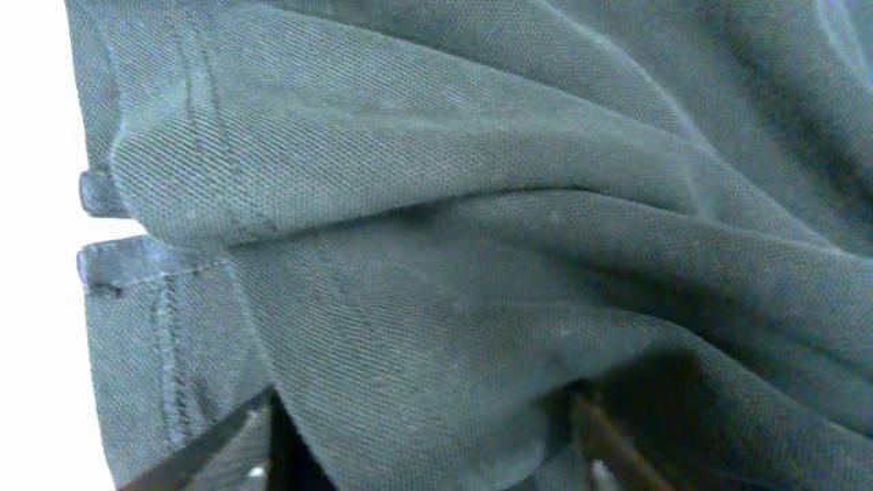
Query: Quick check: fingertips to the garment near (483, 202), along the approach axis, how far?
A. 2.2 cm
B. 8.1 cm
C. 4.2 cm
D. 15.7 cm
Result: A
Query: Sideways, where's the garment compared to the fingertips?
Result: Right 1.1 cm
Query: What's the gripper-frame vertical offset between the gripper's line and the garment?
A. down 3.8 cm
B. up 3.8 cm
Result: B
